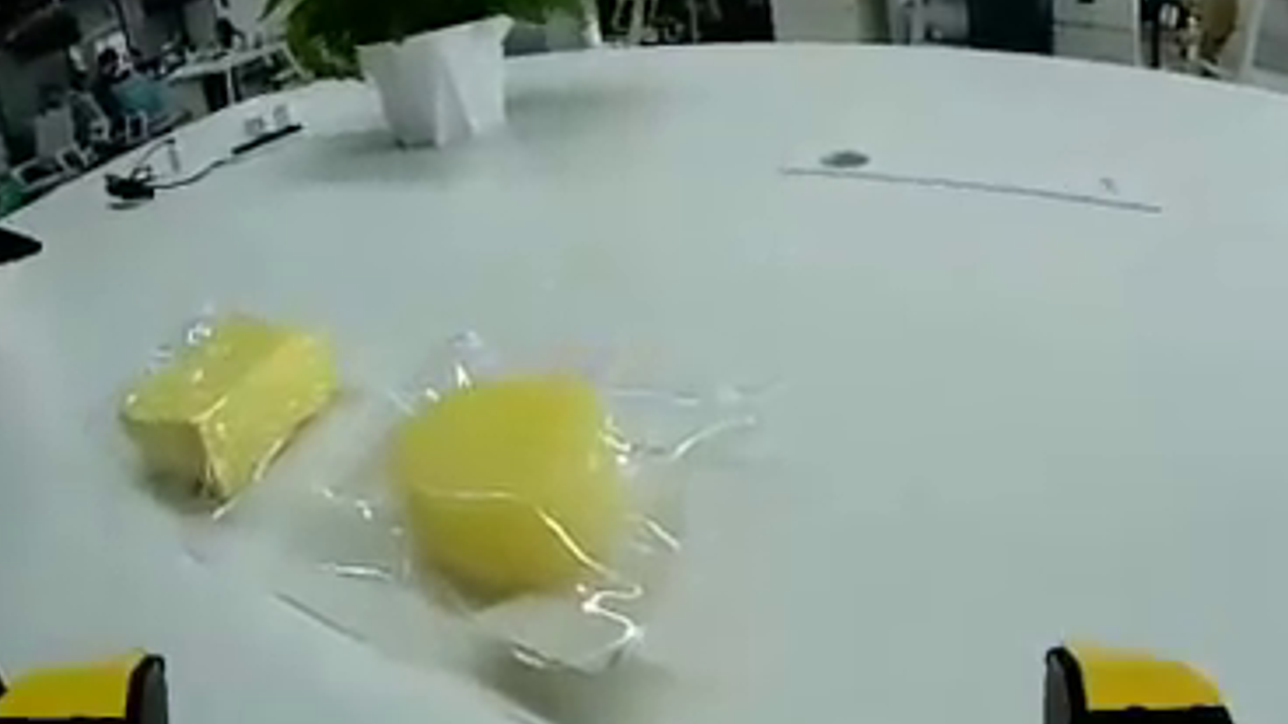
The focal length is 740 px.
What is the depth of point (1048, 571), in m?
0.20
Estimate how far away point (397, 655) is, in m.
0.21
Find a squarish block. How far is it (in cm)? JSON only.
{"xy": [222, 400], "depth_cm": 30.4}
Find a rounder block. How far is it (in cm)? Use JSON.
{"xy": [502, 480], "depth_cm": 22.9}
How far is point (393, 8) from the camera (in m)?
0.69
